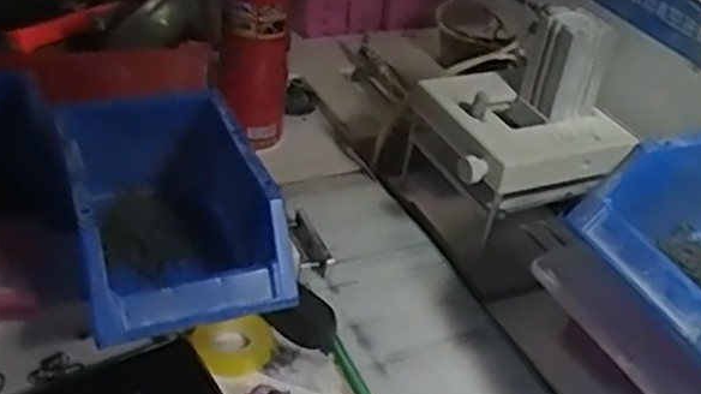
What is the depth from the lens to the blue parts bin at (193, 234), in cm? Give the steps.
Opposite edges: (152, 96), (190, 328)
Real size across the view ~ 15.3 cm
Size in pixels = sqrt((190 - 152)**2 + (328 - 96)**2) = 235 px
Focal length ~ 810 px
Distance from the camera = focal length * real size / size in pixels = 810 * 15.3 / 235 = 52.7 cm
